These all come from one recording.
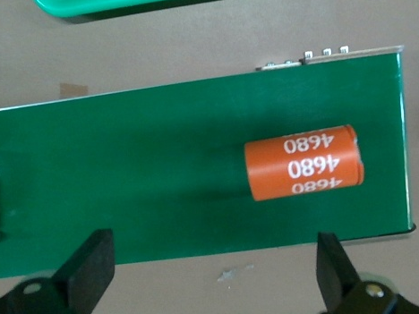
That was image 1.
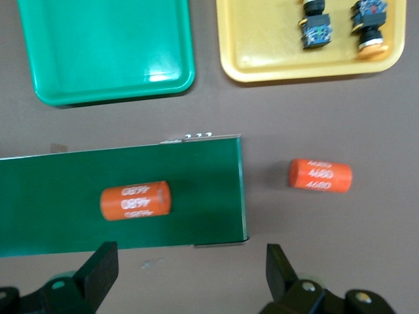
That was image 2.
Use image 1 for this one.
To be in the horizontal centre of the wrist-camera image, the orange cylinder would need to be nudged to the left.
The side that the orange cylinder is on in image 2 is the left.
